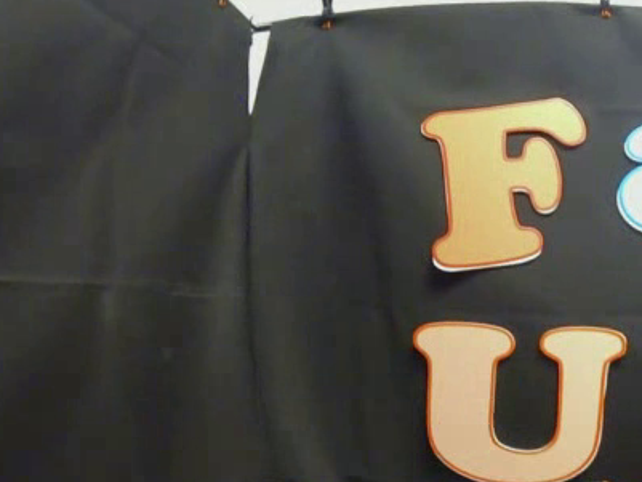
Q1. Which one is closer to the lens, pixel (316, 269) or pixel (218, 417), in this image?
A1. Pixel (218, 417)

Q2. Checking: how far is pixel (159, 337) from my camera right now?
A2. Approx. 0.684 metres

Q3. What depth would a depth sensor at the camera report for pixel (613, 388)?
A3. Approx. 0.675 metres

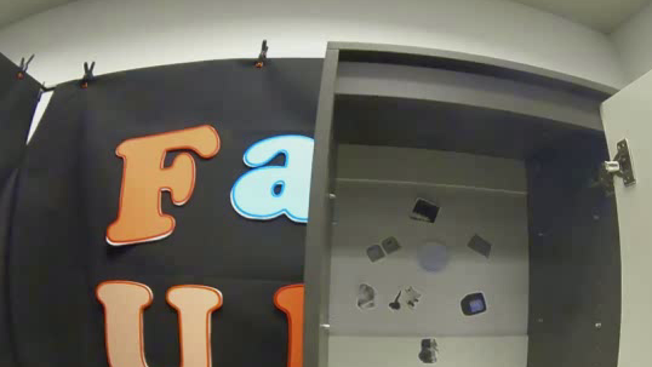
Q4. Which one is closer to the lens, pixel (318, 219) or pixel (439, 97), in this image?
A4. Pixel (318, 219)

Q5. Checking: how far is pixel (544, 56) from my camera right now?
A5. Approx. 1.632 metres

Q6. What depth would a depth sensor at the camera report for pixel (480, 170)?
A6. Approx. 0.714 metres

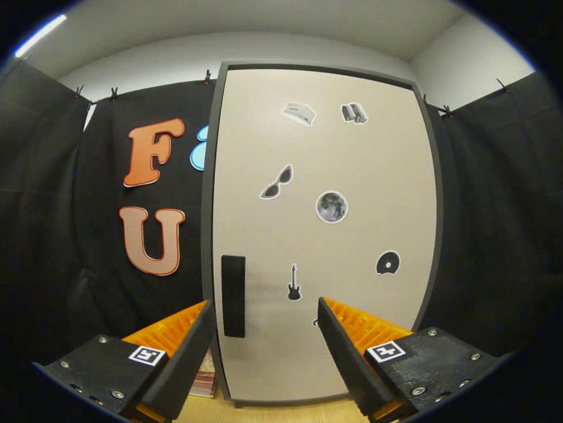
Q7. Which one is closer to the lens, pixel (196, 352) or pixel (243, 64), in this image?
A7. Pixel (196, 352)

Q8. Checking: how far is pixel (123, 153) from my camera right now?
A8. Approx. 0.722 metres

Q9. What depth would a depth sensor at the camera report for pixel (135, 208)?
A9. Approx. 0.723 metres

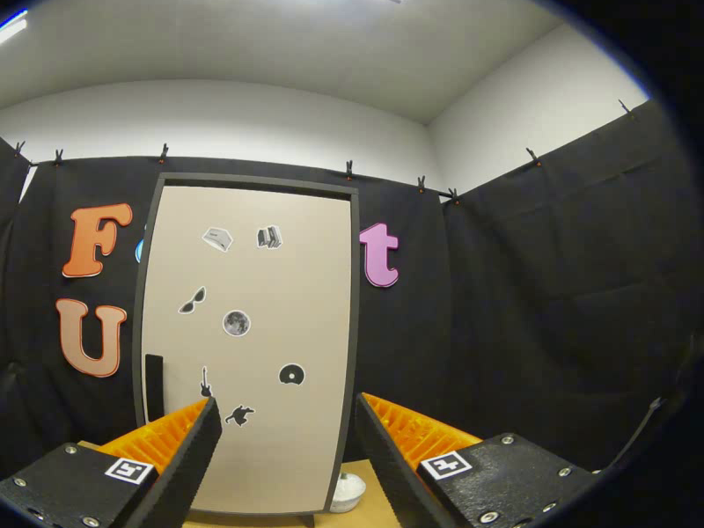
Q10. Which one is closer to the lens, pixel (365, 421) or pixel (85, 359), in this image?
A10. Pixel (365, 421)

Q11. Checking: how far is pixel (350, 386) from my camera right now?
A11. Approx. 0.478 metres

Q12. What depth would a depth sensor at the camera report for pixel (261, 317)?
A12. Approx. 0.447 metres

